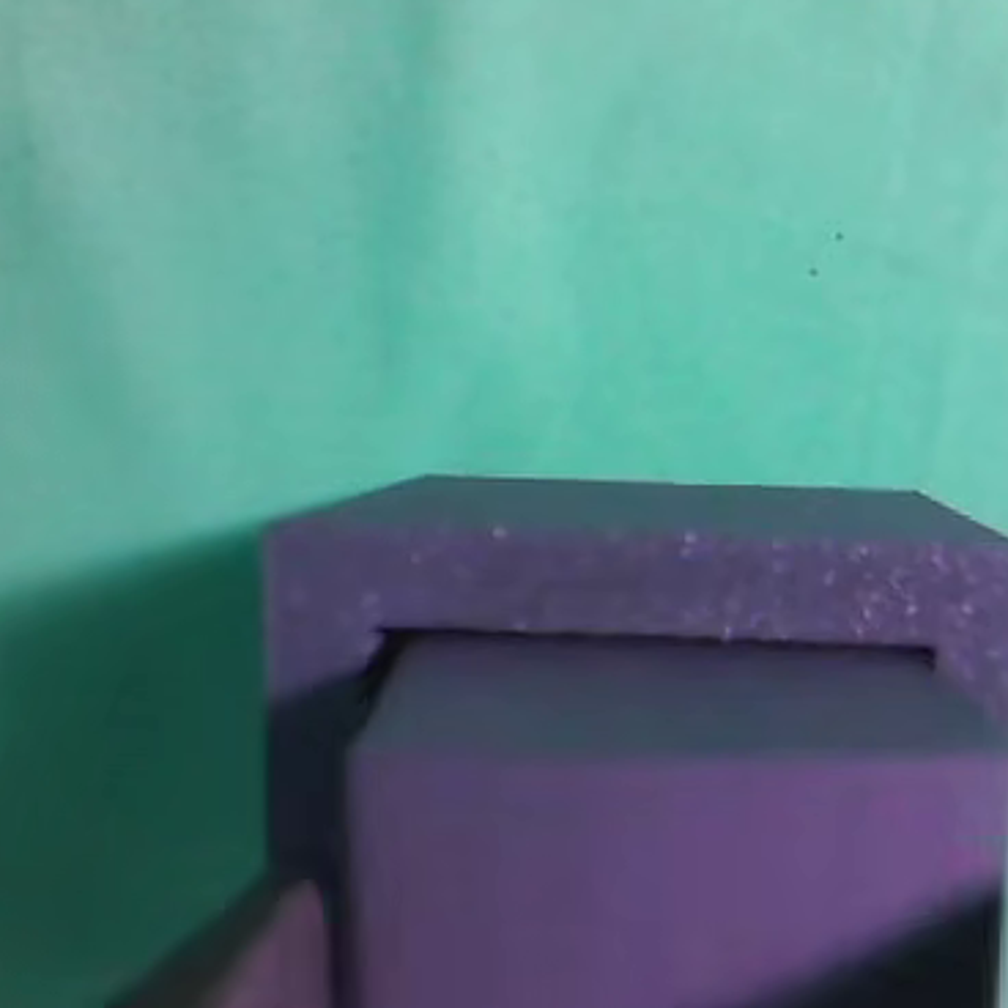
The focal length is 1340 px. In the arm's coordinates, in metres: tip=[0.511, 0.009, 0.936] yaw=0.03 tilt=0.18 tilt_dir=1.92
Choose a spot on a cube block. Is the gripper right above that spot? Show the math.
Cube block: pixel (675, 866)
Going straight down, the gripper lands at: (667, 848)
Gap right in the image ≈ 0.001 m
Gap up in the image ≈ 0.007 m
Image right, in the arm's axes = (cos(yaw), sin(yaw)) = (cos(0.03), sin(0.03)) = (1.000, 0.030)
Image up, in the arm's axes = (-sin(yaw), cos(yaw)) = (-0.030, 1.000)
Move = gap right · image right + gap up · image up = 0.001 · (1.000, 0.030) + 0.007 · (-0.030, 1.000) = (0.001, 0.007) m
Target = tip + move = (0.511, 0.009) + (0.001, 0.007) = (0.512, 0.016) m
Distance to move = √(0.001² + 0.007²) = 0.007 m
Lined up (within 0.02 m)? 0.007 < 0.02, so yes
